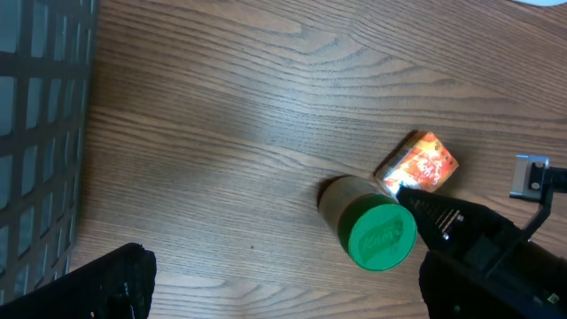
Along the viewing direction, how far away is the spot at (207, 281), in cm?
~32.2 cm

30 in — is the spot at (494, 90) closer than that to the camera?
yes

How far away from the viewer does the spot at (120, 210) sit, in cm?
~28.6 cm

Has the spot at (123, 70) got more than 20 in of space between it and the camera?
no

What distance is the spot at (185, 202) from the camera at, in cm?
~29.7 cm

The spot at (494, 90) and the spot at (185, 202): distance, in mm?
~372 mm

